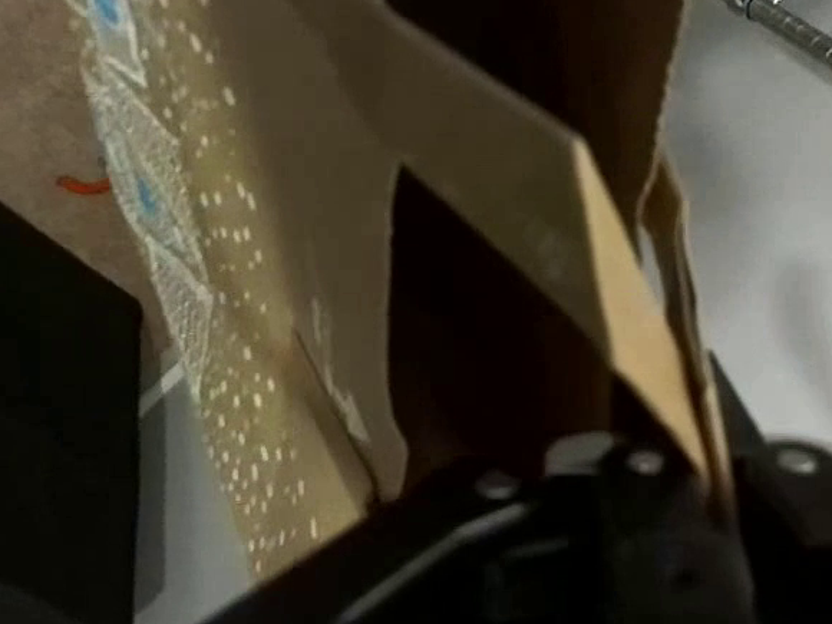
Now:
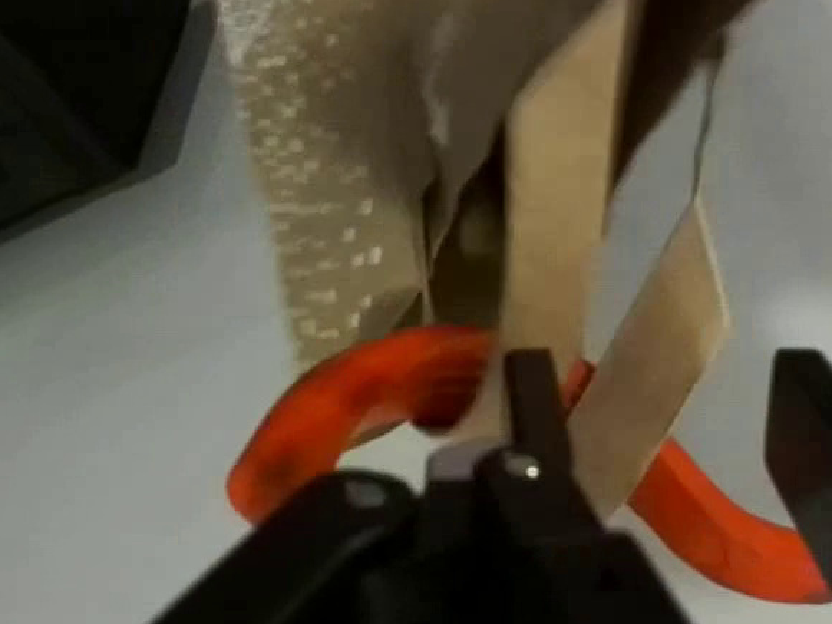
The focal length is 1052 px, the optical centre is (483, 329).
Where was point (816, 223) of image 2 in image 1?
hidden
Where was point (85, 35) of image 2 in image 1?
[57, 529]
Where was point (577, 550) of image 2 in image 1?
on the gripper
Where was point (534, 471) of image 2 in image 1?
on the gripper
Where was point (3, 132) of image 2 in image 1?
out of view
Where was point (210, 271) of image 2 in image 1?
out of view
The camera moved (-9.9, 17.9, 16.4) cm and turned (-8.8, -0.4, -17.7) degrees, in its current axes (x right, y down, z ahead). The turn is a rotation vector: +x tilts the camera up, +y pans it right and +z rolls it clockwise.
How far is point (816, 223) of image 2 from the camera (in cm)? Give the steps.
Match in image 1: hidden, so can't triangulate
Depth by eye ~ 71.0 cm
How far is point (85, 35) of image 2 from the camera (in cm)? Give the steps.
Match in image 1: (57, 529)
Lens distortion: small
With the camera's turn undone = (57, 529) rotated by (8.8, 0.4, 17.7) degrees = (53, 232)
Disparity in y = 232 - 35 = 197 px
Pixels from centre = 232 - 329 = -97 px
Depth = (focal length * move down - pixels from centre * move ahead) / disparity = (1052 * 17.9 - (-97) * 16.4) / 197 = (18830.8 - (-1590.8)) / 197 = 20421.6 / 197 = 103.7 cm
